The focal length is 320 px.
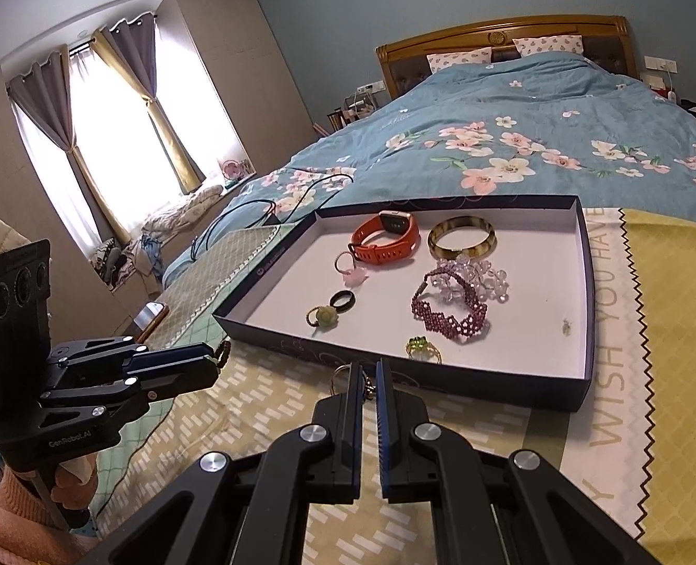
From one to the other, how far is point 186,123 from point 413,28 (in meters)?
1.91

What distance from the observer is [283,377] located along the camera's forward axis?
0.765ft

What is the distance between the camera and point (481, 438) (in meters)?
0.14

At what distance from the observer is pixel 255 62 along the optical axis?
2.21 metres

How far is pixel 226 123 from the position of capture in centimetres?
219.4

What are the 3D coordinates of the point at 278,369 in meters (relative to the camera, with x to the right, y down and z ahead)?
(-0.056, 0.068, 0.243)

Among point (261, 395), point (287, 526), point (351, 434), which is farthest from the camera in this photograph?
point (261, 395)

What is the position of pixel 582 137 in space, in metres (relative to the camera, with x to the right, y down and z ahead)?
(0.595, -0.385, 0.597)

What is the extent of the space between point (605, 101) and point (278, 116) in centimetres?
247.7

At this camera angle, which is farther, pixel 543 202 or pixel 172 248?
pixel 172 248

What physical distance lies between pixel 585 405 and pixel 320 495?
0.15 metres

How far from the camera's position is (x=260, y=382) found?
0.780 ft

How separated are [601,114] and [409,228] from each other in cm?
98.1

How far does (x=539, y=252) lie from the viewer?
229 mm

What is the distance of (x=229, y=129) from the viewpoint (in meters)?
2.23

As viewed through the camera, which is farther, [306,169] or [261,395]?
[306,169]

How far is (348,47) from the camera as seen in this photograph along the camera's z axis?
82.31 inches
